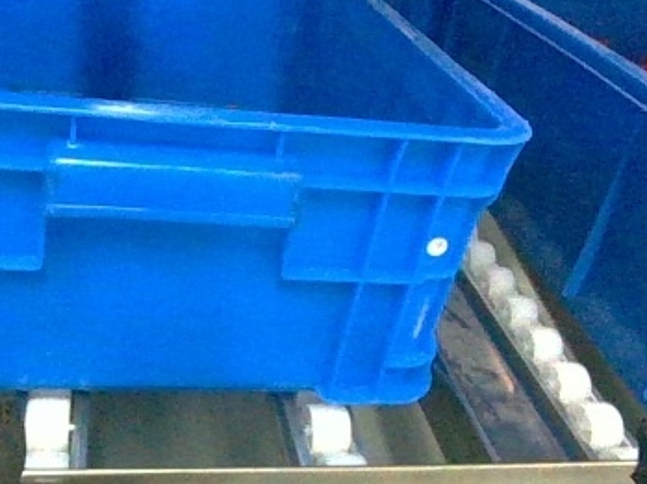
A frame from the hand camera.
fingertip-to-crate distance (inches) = 8.4
